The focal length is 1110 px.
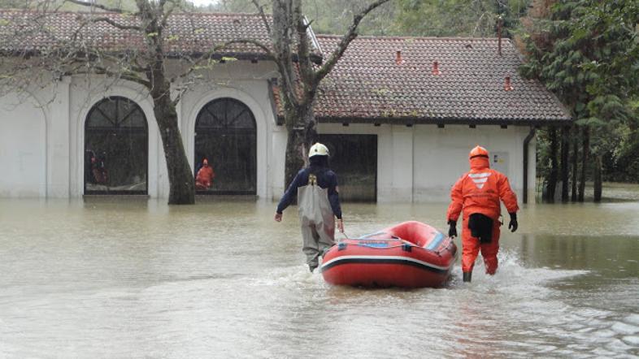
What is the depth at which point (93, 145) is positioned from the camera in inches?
1396

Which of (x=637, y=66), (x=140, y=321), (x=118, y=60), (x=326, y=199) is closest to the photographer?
(x=140, y=321)

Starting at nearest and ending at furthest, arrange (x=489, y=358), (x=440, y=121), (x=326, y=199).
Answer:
(x=489, y=358)
(x=326, y=199)
(x=440, y=121)

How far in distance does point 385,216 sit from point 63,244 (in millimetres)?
10634

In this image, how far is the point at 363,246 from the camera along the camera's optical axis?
12969mm

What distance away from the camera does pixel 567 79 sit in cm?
3550

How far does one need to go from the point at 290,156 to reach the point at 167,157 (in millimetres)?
3418

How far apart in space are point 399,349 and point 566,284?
5000 millimetres

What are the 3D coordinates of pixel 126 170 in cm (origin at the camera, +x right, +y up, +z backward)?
(-621, 27, -3566)

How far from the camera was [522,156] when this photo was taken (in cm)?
3584

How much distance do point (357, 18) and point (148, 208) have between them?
757 centimetres

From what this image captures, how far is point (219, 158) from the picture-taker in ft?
117

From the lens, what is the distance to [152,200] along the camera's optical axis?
34281 mm

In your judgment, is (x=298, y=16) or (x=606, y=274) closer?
(x=606, y=274)

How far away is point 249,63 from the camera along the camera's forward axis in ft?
116

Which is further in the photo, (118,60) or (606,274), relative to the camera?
(118,60)

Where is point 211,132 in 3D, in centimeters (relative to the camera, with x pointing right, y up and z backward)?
(-344, 149, -3547)

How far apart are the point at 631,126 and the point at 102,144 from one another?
58.4ft

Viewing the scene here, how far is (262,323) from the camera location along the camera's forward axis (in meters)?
10.7

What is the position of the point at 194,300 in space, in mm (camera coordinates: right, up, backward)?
(-1386, -1341, -12320)

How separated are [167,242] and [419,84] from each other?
1826cm

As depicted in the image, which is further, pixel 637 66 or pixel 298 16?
pixel 298 16

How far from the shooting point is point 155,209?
29.1 metres
